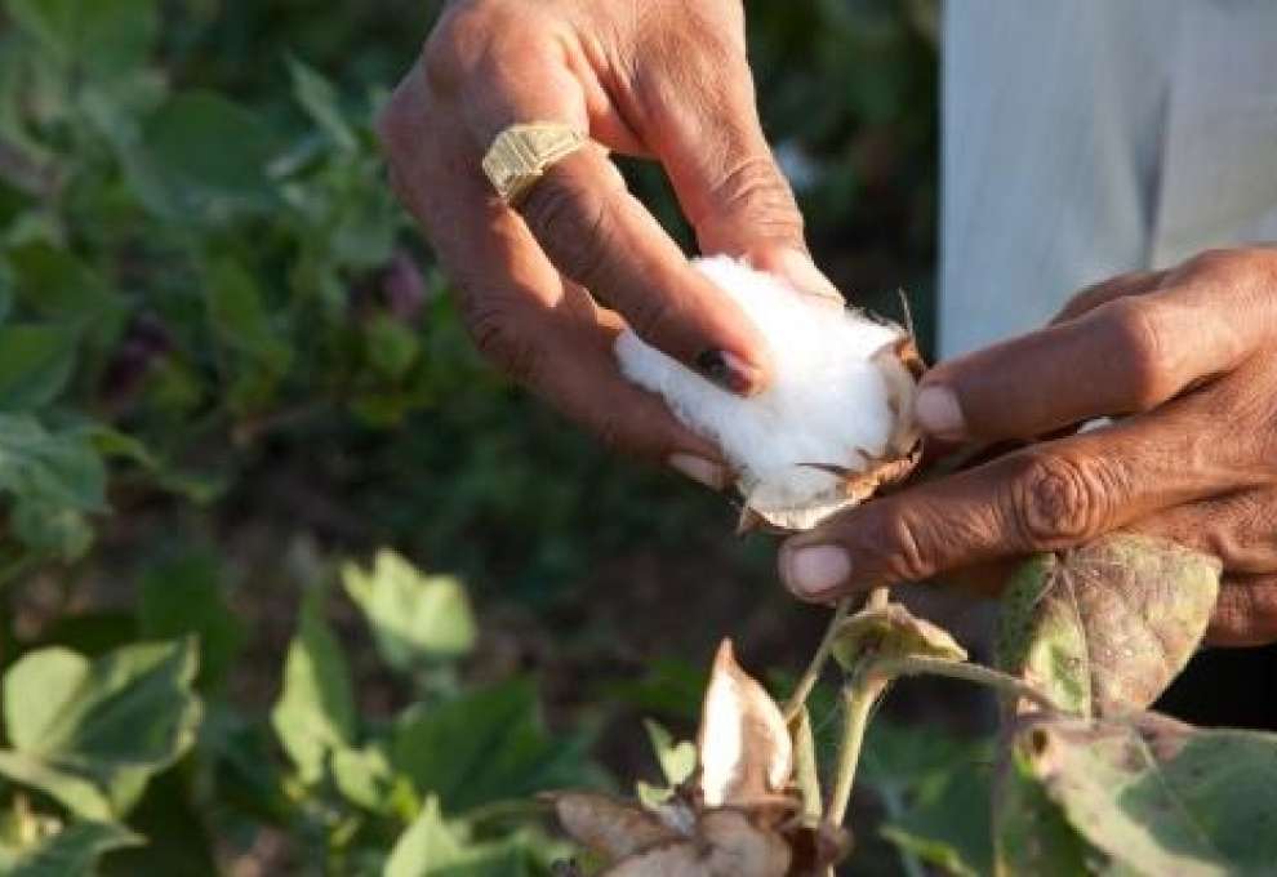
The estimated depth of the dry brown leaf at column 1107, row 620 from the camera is 72 cm.
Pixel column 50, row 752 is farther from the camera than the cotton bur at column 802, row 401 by 15 cm.
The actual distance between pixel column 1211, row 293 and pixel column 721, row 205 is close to 11 cm.
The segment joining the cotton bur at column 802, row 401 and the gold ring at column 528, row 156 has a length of 8 cm.
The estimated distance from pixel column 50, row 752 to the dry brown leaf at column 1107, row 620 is 29 cm.
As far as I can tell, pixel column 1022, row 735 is 66 cm from the camera.
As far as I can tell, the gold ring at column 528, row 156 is 80 cm from the camera.
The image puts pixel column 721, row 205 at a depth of 83 cm.
